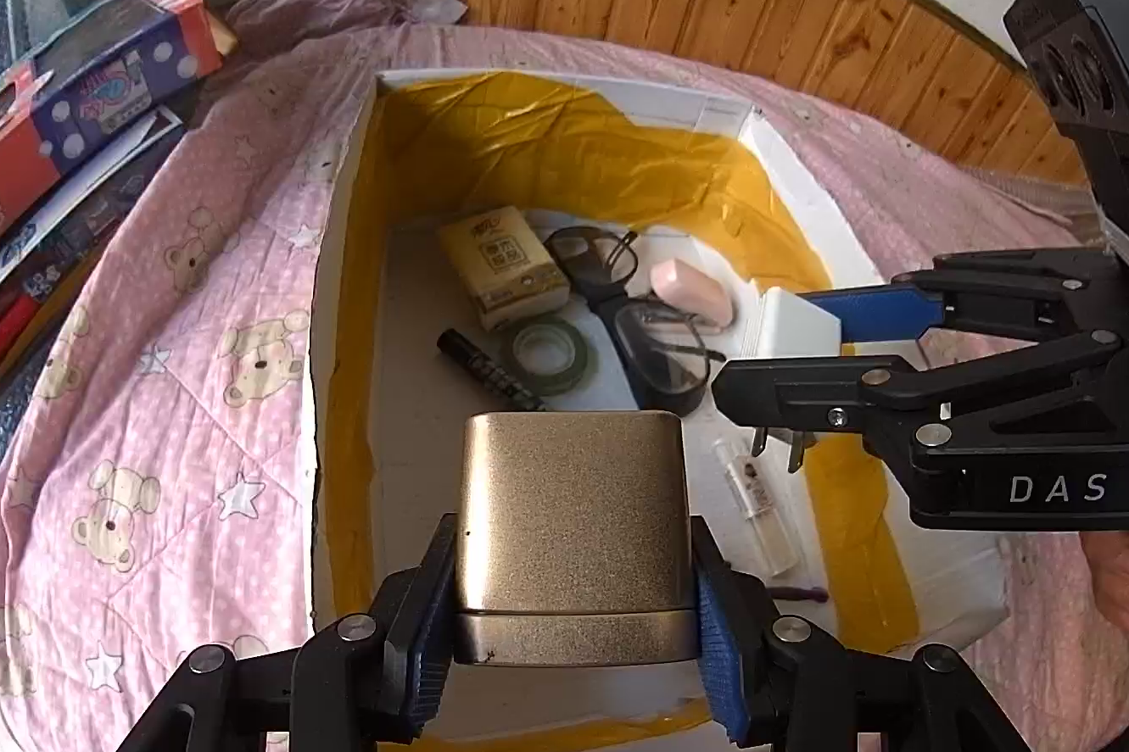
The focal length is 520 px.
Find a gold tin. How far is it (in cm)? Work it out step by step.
Position in the image: (571, 534)
Edge pixels: (455, 540), (690, 540)
Apparent size = 690 − 455 = 235 px
True size ≈ 4.4 cm
Depth = focal length × true size / apparent size = 520 × 4.4 / 235 = 9.7 cm
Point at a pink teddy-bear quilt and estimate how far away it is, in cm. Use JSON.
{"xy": [152, 355], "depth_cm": 24.8}
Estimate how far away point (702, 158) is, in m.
0.304
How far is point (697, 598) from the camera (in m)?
0.092
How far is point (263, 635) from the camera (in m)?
0.190
